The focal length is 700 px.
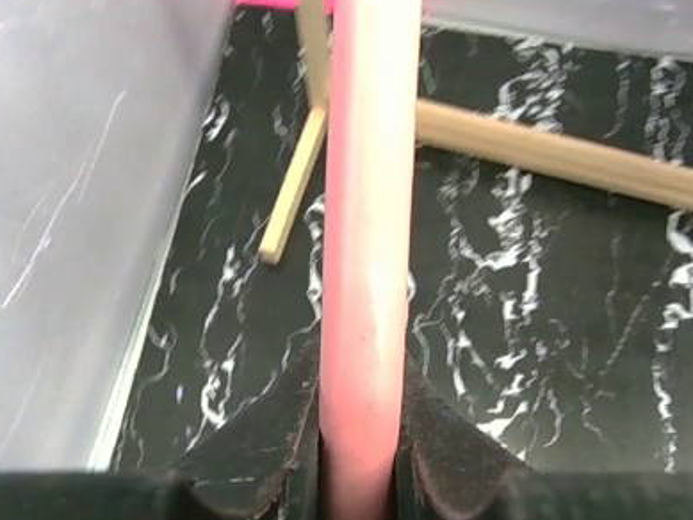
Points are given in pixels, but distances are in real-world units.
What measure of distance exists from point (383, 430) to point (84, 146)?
0.377m

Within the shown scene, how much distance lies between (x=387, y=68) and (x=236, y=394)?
42.8cm

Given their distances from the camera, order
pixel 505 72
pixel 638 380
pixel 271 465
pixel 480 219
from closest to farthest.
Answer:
1. pixel 271 465
2. pixel 638 380
3. pixel 480 219
4. pixel 505 72

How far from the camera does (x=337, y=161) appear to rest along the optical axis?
102mm

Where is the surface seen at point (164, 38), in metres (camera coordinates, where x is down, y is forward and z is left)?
(-0.159, 0.504, 0.130)

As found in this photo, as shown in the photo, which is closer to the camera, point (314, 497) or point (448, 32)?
point (314, 497)

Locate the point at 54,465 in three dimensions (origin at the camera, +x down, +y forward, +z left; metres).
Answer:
(0.137, 0.468, 0.195)

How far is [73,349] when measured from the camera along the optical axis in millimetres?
466

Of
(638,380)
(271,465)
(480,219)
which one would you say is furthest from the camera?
(480,219)

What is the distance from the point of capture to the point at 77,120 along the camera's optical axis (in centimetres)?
41.4

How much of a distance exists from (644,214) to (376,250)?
1.627 ft

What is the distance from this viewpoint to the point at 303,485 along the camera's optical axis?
0.276ft

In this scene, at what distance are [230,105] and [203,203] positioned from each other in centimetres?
9.1

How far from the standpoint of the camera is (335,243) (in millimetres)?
102

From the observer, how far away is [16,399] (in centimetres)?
41.2

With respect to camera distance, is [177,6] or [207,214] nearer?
[177,6]

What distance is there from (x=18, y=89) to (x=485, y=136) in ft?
1.074

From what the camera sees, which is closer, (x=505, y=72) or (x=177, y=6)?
(x=177, y=6)

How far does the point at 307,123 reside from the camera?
0.554m

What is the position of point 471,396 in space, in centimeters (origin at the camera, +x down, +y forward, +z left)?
(9.7, 49.4, -8.9)

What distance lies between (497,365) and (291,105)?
0.270 metres

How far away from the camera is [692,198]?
0.521 metres

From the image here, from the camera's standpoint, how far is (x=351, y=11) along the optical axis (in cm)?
10.2
